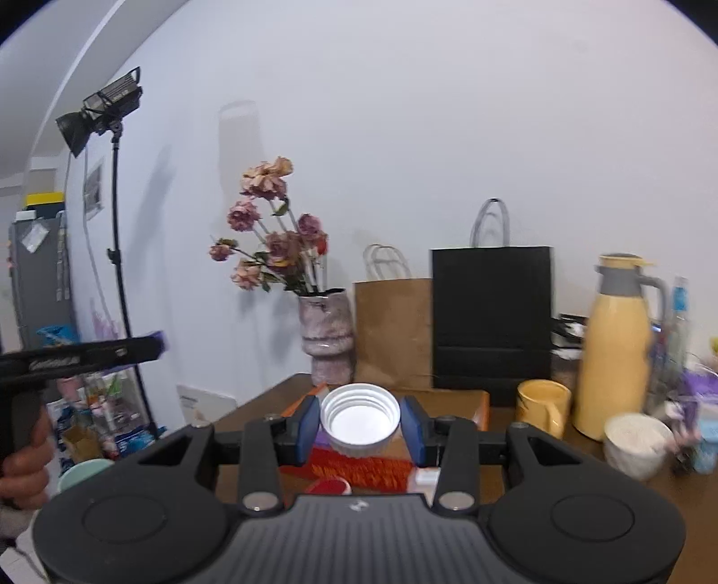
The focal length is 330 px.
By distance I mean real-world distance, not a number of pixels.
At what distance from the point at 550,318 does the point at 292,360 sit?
73.6 centimetres

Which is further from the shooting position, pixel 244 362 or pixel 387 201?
pixel 244 362

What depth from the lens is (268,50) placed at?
0.797 meters

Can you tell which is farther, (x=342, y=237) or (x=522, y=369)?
(x=342, y=237)

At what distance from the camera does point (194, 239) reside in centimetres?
110.2

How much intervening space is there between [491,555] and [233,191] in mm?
1131

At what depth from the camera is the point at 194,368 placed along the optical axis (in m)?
1.269

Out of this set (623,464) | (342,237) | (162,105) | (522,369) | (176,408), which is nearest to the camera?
(623,464)

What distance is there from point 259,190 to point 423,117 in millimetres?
436

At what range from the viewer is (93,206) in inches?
58.09

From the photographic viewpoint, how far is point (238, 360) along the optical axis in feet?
3.691

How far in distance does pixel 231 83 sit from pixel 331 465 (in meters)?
1.208

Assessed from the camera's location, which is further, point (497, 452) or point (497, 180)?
point (497, 180)

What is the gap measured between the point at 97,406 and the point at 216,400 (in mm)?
1011

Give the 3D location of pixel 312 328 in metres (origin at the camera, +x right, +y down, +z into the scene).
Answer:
(-0.115, 0.010, 0.793)

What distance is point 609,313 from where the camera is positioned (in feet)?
1.397

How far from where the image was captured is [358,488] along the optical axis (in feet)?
1.451

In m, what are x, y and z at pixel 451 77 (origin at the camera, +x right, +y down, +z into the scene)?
(0.216, -0.591, 0.618)

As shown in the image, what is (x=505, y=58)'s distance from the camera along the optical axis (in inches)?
21.52

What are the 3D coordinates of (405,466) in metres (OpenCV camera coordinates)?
(0.057, 0.183, 0.400)

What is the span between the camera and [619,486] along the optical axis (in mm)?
49

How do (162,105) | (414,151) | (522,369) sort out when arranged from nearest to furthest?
(522,369), (414,151), (162,105)

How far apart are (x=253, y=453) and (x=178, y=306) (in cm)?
136.6
